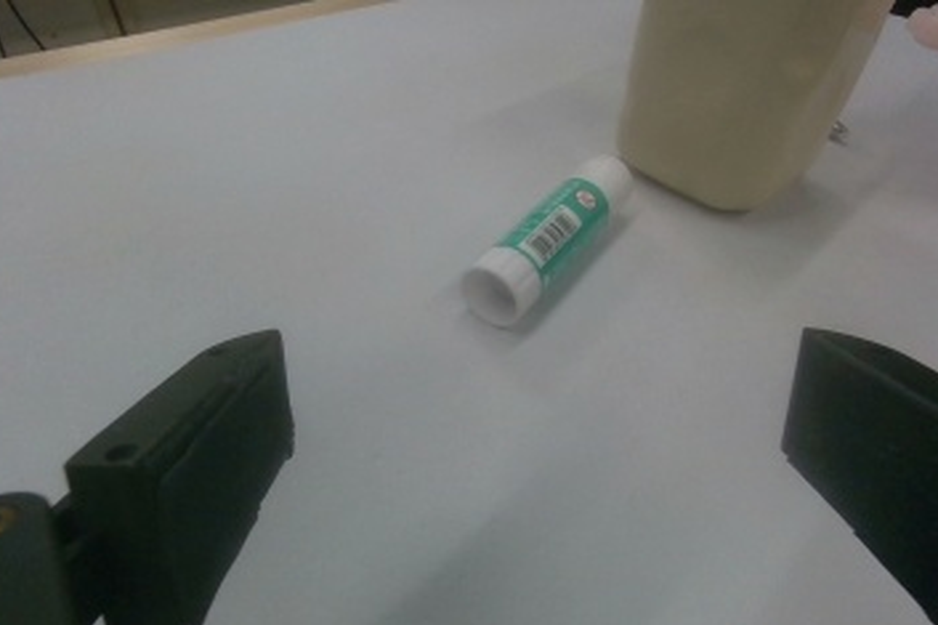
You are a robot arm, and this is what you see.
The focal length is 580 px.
The picture puts the glue stick seen at column 506, row 283 at a depth of nineteen centimetres.
The glue stick seen at column 506, row 283 is roughly two centimetres across.
